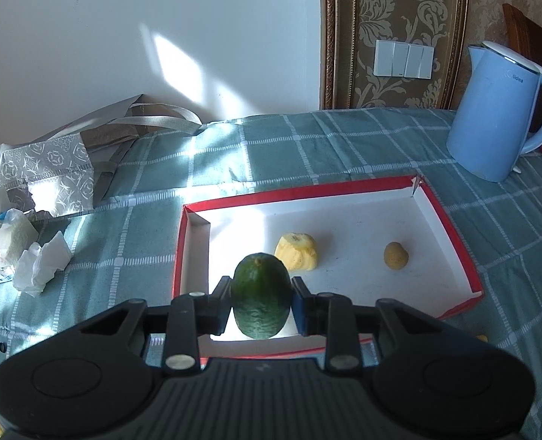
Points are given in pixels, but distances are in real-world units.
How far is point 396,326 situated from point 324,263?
228 millimetres

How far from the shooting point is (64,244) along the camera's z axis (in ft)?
0.953

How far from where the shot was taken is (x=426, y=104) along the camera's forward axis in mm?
630

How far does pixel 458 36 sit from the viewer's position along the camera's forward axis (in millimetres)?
475

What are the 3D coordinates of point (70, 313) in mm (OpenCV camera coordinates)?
(-240, 114, 259)

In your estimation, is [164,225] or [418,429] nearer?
[418,429]

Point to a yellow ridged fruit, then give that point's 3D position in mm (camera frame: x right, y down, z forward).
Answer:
[297,252], at (25, 31, 270)

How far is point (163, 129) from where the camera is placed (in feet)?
1.693

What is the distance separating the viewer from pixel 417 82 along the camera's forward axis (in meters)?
0.582

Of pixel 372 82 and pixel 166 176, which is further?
pixel 372 82

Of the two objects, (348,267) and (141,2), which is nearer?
(348,267)

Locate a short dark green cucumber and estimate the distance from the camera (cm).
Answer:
[259,295], 12.0 cm

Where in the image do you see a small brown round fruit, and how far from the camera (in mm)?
(396, 256), 277 mm

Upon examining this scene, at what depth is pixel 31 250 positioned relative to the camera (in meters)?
0.283

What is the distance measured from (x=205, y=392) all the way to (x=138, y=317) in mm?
40

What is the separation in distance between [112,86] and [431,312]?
2.491ft

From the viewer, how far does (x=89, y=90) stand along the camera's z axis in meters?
0.536

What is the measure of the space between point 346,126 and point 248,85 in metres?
0.278

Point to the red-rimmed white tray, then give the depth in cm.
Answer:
[359, 238], 31.9 cm

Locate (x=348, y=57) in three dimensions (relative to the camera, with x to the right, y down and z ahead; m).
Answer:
(0.169, -0.349, 0.514)

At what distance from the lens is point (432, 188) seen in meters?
0.377
